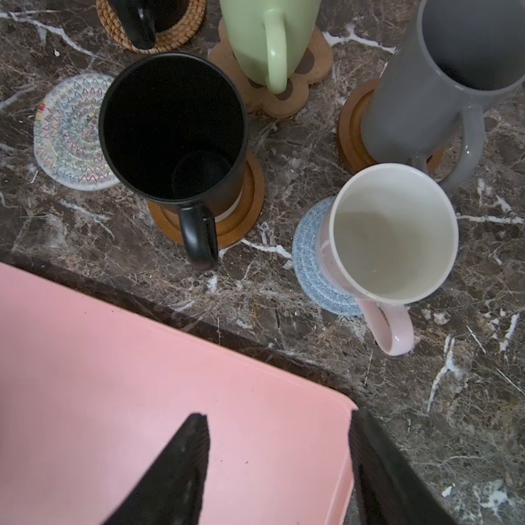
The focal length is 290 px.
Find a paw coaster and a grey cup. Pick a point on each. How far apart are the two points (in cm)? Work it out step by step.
Paw coaster: pixel (315, 59), depth ≈ 30.0 cm
Grey cup: pixel (447, 78), depth ≈ 17.7 cm
Offset in the image plane ≈ 11.1 cm
Depth offset = 30.0 - 17.7 = 12.3 cm
Straight-line distance = √(offset in the image plane² + depth offset²) = √(11.1² + 12.3²) = 16.6 cm
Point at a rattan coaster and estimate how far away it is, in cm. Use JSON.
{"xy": [179, 36], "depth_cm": 29.6}
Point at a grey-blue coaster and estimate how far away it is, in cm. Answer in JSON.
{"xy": [309, 263], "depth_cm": 27.8}
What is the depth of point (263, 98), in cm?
29.2
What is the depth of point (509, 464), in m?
0.277
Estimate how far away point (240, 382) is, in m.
0.265
